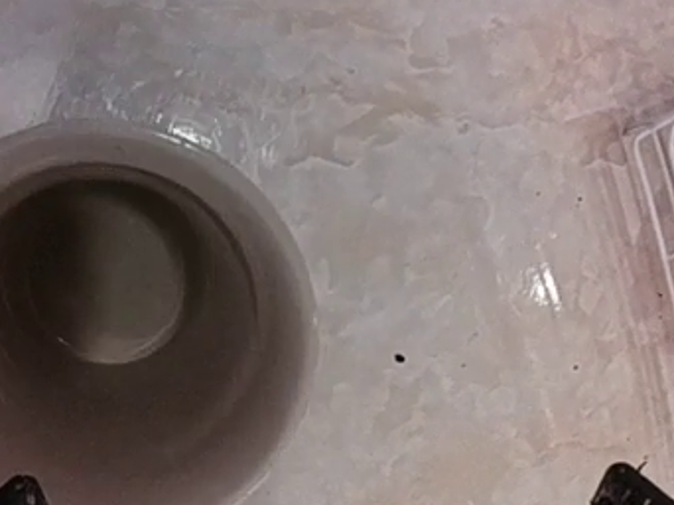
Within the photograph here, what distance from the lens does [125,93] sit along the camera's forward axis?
0.854ft

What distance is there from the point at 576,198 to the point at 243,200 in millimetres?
231

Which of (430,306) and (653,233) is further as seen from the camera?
(653,233)

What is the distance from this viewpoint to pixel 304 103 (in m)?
0.283

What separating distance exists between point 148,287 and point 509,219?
16.4 cm

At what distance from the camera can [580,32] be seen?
0.324 m

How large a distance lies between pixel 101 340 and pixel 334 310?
0.097 m

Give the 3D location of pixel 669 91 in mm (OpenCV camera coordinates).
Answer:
(183, -84, 346)

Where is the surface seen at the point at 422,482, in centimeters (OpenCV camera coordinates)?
(4.0, 10.8, 31.4)

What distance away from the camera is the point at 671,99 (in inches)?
13.62

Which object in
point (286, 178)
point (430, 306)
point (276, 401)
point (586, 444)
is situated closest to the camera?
point (276, 401)

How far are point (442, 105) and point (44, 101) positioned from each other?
6.69 inches

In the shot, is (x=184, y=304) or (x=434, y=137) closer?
(x=184, y=304)

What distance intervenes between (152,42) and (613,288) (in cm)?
25.2

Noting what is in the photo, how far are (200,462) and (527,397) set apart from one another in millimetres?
213

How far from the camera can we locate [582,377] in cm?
33.8

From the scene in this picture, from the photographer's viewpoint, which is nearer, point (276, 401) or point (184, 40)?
point (276, 401)

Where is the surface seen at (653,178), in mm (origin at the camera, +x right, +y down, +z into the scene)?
(169, -36, 345)

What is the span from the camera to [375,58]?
0.957 feet

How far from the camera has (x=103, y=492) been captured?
0.148 metres

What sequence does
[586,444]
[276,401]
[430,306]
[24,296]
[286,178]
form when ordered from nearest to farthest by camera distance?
[276,401], [24,296], [286,178], [430,306], [586,444]

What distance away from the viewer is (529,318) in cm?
32.5

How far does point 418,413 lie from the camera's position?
12.21 inches
